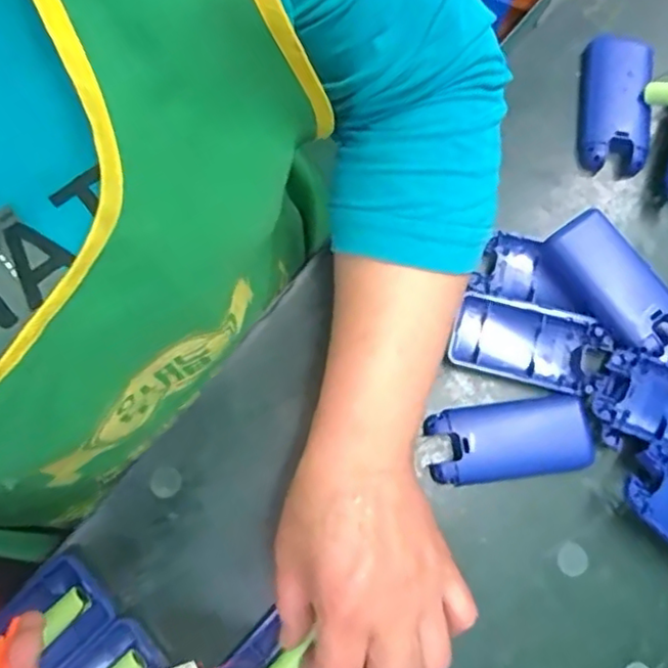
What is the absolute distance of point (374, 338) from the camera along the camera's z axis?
327mm

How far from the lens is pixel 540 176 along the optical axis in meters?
0.430

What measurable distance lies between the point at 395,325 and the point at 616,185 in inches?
8.40

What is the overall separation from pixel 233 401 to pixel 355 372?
10.1 centimetres

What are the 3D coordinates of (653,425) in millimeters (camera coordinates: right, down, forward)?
(186, 53, 379)

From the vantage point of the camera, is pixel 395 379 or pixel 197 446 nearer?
pixel 395 379

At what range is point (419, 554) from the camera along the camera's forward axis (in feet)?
1.056

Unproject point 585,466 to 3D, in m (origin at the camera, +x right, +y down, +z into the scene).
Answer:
(0.148, 0.078, 0.383)

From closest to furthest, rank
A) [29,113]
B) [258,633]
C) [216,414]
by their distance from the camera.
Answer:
[29,113] → [258,633] → [216,414]

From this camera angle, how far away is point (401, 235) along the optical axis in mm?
339

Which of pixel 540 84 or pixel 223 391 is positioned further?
pixel 540 84

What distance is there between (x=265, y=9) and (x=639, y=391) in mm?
301

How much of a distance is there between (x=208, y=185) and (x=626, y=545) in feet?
1.018

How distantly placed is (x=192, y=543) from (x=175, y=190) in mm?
220

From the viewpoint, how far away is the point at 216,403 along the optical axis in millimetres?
397

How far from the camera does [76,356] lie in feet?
0.849

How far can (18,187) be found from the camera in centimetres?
22.2

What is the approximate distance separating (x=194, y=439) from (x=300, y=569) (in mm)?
107

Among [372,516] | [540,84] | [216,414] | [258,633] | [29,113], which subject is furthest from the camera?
[540,84]

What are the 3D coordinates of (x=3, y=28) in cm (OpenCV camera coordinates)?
(-9.7, -9.0, 18.8)

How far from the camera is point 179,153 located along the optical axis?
0.774 ft

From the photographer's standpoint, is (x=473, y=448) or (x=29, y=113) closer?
(x=29, y=113)

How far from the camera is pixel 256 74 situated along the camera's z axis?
0.227 meters
